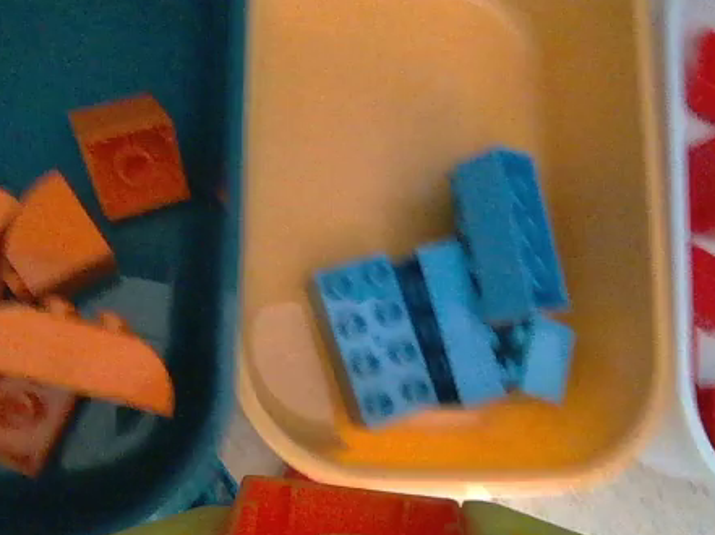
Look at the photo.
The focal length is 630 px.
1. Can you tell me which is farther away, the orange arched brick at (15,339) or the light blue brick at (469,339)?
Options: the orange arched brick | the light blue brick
the light blue brick
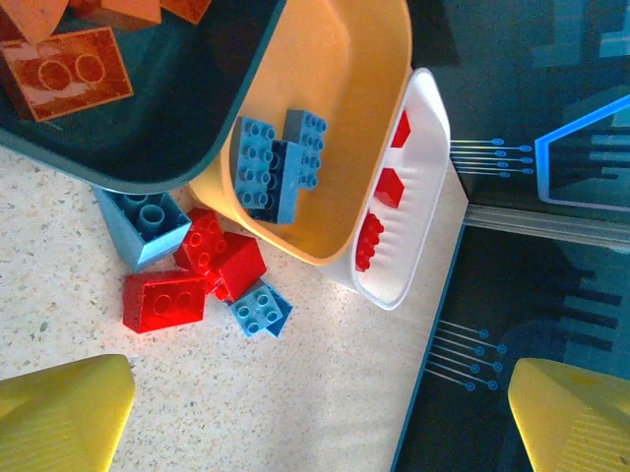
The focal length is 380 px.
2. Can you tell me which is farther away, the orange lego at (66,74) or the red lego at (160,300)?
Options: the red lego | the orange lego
the red lego
